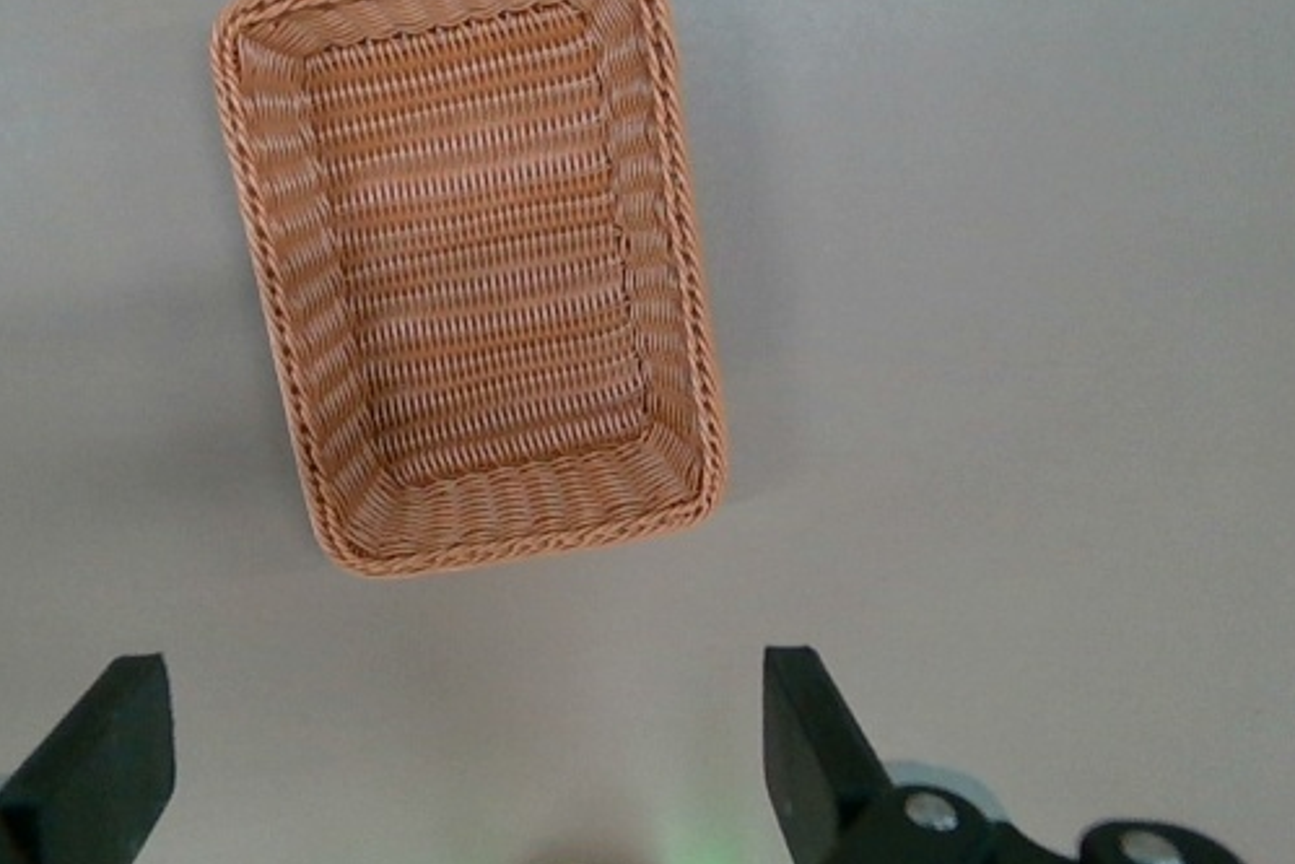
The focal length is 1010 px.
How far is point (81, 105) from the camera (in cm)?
59.7
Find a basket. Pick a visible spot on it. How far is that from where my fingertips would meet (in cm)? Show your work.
Where the fingertips would meet: pixel (469, 668), depth ≈ 16.4 cm
Basket: pixel (458, 136), depth ≈ 59.3 cm
Ahead = object depth - fingertip depth = 59.3 - 16.4 = 42.9 cm
Right of the fingertips ≈ -3.5 cm
Down from the fingertips ≈ -15.8 cm
Distance = √(ahead² + right² + down²) = √(42.9² + (-3.5)² + (-15.8)²) = 45.9 cm
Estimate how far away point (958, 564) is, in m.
0.648
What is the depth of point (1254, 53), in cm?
57.9
